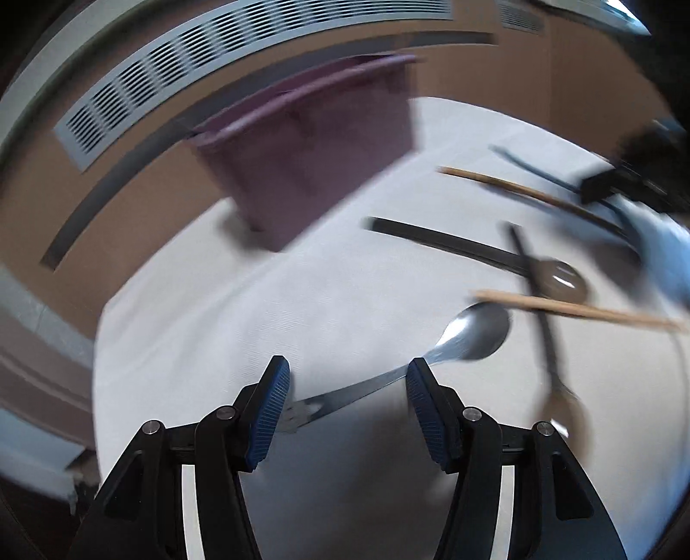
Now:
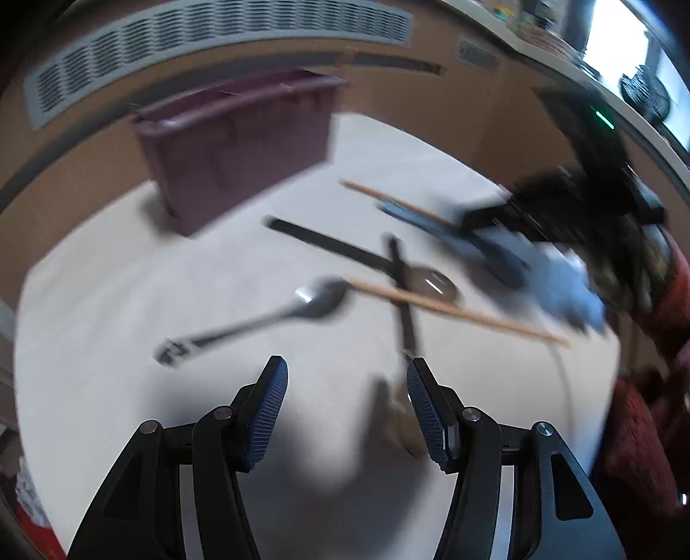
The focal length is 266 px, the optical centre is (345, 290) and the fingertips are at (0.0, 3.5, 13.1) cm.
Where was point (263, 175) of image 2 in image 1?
[351, 172]
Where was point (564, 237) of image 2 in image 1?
[686, 204]
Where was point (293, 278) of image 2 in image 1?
[410, 287]
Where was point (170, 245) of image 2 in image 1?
[258, 262]
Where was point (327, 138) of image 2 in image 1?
[410, 125]
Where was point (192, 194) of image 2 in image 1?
[274, 204]
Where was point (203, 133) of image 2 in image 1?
[270, 134]
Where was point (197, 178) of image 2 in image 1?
[276, 186]
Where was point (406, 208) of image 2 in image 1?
[513, 190]
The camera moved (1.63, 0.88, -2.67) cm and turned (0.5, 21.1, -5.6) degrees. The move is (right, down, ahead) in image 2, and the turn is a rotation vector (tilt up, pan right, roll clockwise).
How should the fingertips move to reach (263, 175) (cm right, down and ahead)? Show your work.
In image 1: (351, 172)
Lens distortion: too large to triangulate
Depth by eye ≈ 21.6 cm
Right of the camera ≈ -7.5 cm
Down from the camera ≈ -10.5 cm
Offset = (right, down, depth) - fingertips = (-7.5, -10.5, 21.6) - (0.0, 3.5, 13.1) = (-7.5, -14.0, 8.5) cm
Between the fingers? no
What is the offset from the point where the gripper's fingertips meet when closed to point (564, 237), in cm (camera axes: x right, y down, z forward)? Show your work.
In image 1: (686, 204)
Lens distortion: too large to triangulate
Depth by eye ≈ 12.0 cm
Right of the camera ≈ 13.5 cm
Down from the camera ≈ -3.3 cm
Offset = (right, down, depth) - fingertips = (13.5, -3.3, 12.0) - (0.0, 3.5, 13.1) = (13.5, -6.8, -1.1) cm
Between the fingers? no
